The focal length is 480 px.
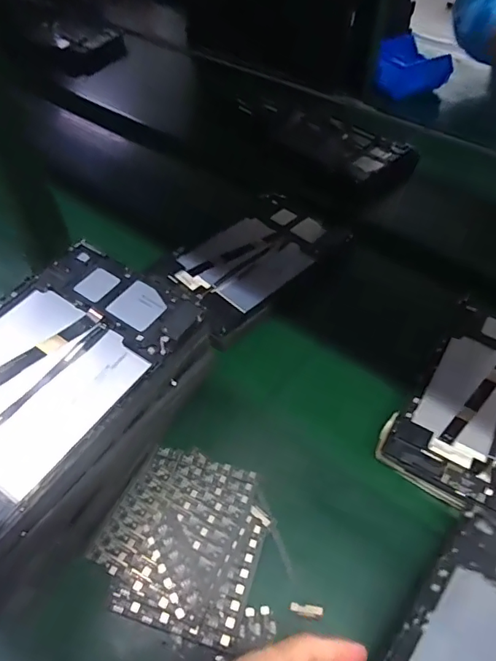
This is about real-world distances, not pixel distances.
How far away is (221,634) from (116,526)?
0.122 metres

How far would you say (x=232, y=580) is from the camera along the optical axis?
390 mm

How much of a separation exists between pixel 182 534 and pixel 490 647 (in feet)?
0.782

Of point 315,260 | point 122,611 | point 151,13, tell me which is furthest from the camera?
point 151,13

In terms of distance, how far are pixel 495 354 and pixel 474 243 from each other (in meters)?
0.441

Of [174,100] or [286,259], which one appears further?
[174,100]

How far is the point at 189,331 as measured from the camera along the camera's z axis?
0.397m

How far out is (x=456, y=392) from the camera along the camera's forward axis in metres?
0.493

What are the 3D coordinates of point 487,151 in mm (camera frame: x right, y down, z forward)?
(428, -321, 858)

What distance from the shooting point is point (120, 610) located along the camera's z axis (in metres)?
0.380

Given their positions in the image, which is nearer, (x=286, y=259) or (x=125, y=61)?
(x=286, y=259)

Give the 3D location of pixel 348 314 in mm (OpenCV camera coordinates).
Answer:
(133, -21, 637)

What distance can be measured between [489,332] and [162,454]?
38.5 centimetres

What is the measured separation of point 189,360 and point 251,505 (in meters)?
0.145

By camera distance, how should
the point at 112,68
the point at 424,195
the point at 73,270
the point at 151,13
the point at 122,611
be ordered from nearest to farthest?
1. the point at 122,611
2. the point at 73,270
3. the point at 424,195
4. the point at 112,68
5. the point at 151,13

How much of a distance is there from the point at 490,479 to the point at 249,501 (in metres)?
0.217

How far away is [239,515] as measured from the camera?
0.420m

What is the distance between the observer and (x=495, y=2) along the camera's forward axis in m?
0.770

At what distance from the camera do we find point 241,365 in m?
0.530

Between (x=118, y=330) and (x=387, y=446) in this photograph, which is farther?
(x=387, y=446)

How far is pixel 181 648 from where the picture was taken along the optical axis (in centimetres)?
36.7

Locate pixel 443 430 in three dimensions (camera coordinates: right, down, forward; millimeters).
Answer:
(190, 97, 465)

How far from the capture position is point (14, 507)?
0.307m
